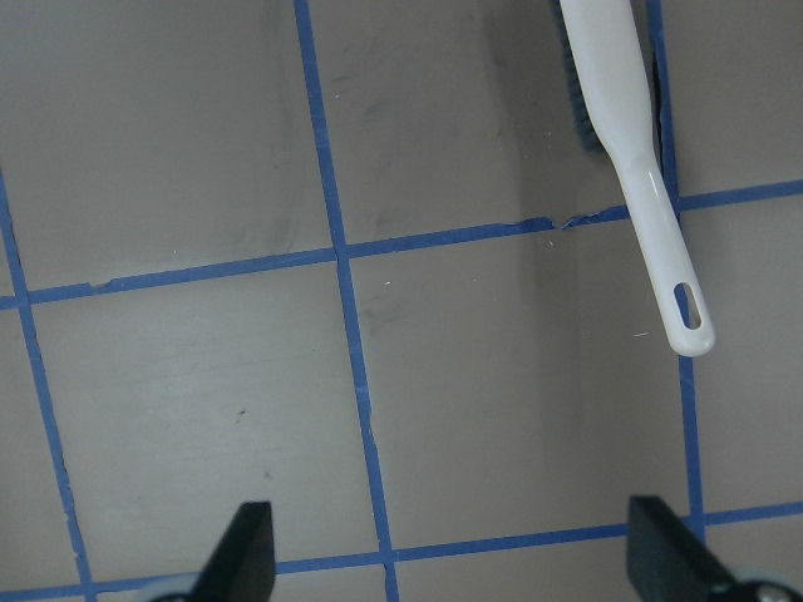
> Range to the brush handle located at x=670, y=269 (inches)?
13.2 in
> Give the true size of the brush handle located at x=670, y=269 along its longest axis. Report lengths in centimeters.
12.1 cm
